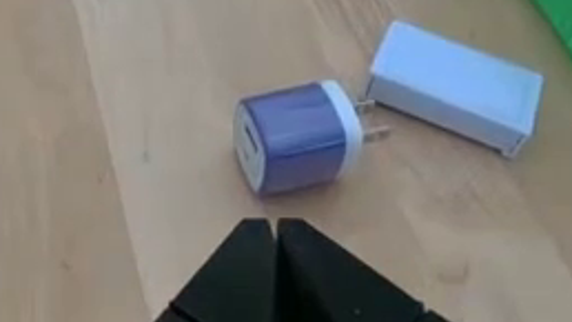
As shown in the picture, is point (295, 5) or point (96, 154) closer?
point (96, 154)

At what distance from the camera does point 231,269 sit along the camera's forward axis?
0.278ft

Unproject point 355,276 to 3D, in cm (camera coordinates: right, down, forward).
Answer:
(0.8, 1.3, 8.5)

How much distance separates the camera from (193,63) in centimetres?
28.3

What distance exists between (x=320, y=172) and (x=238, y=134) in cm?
3.2

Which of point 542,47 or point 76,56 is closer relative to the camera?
point 76,56

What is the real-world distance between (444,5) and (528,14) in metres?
0.038

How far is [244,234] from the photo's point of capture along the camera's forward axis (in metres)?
0.098

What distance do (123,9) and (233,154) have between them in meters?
0.086

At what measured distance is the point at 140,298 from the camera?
0.220 meters

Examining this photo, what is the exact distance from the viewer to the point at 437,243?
0.254m

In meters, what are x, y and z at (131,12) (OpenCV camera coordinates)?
(-0.065, -0.063, 0.294)

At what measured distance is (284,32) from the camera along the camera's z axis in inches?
11.93

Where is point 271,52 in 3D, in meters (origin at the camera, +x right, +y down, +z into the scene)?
(-0.007, -0.045, 0.294)

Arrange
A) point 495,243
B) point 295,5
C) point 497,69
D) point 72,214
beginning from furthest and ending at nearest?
point 295,5, point 497,69, point 495,243, point 72,214

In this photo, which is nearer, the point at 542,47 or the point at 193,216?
the point at 193,216

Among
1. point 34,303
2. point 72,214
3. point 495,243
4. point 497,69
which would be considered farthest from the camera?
point 497,69

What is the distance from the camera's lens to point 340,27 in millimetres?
311

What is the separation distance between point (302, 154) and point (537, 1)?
0.168 metres

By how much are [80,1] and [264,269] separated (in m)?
0.238

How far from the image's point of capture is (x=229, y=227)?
241 millimetres

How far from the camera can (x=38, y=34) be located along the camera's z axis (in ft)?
0.910

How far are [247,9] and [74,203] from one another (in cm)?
12.0
